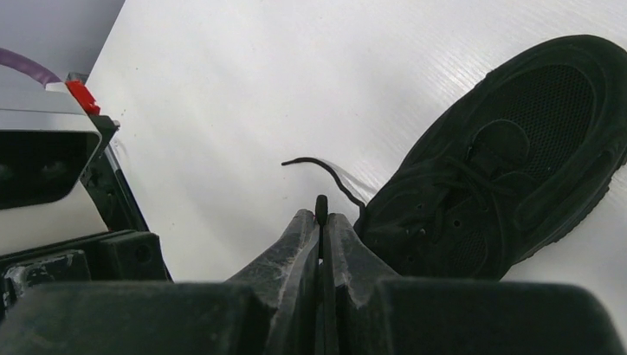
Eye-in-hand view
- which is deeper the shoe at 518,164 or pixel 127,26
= pixel 127,26
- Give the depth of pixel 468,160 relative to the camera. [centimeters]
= 20.4
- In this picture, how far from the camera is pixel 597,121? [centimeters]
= 17.8
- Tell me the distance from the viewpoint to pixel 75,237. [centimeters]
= 16.4
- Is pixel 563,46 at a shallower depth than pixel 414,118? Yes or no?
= Yes.
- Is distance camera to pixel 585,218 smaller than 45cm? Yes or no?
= Yes.
